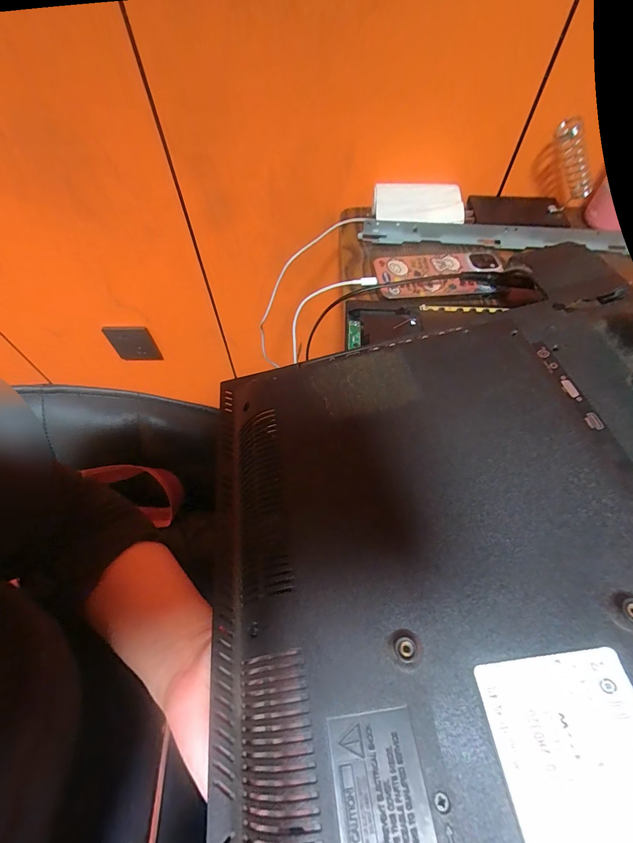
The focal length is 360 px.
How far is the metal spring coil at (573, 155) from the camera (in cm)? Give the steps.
Opposite edges: (566, 119), (580, 203)
True span ≈ 9.7 cm
Apparent span = √((580 - 566)² + (203 - 119)²) = 85 px
Distance from the camera = focal length × true span / apparent span = 360 × 9.7 / 85 = 41.1 cm
